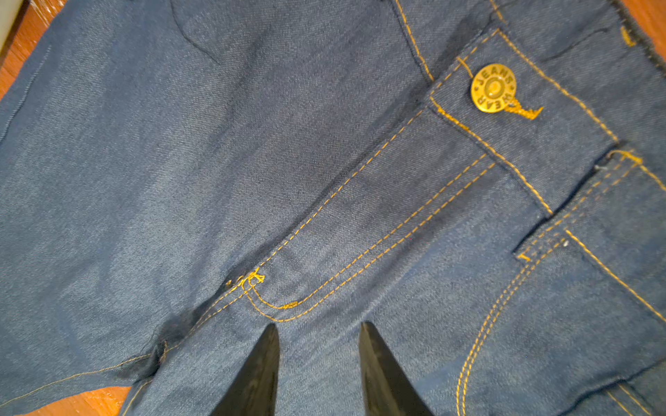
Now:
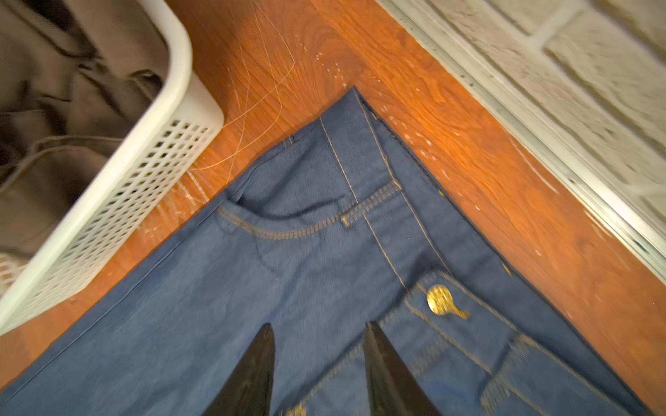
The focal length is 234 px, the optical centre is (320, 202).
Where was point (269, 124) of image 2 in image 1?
out of view
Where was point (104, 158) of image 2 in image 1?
out of view
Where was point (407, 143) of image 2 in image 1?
out of view
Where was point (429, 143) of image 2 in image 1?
out of view
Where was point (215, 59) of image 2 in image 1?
out of view
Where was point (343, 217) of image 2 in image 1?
out of view
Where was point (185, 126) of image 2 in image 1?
out of view
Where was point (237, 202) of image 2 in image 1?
out of view
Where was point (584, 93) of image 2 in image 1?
out of view
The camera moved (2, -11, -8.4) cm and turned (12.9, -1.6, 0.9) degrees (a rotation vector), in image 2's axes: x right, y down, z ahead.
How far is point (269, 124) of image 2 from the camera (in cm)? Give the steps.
Same point in image 1: out of view, so can't triangulate
Estimated depth: about 24.6 cm
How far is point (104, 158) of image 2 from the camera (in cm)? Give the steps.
Same point in image 1: out of view, so can't triangulate
Estimated depth: about 19.1 cm
